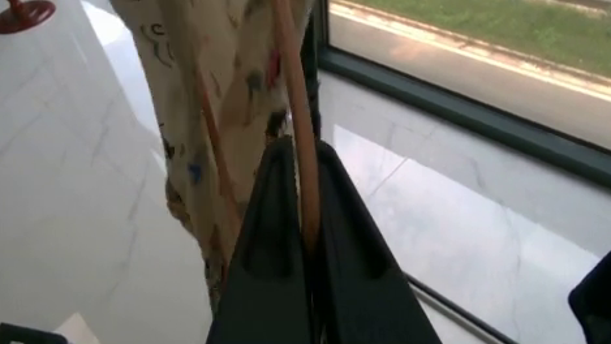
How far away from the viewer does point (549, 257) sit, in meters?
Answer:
0.861m, roughly.
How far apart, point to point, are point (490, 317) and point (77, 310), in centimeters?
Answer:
Best guess: 87.9cm.
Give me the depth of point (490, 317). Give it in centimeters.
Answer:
81.2cm from the camera.
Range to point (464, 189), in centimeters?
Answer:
Around 97.7cm.
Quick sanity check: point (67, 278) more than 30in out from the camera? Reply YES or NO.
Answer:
YES
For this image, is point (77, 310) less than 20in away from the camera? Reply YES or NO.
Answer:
NO
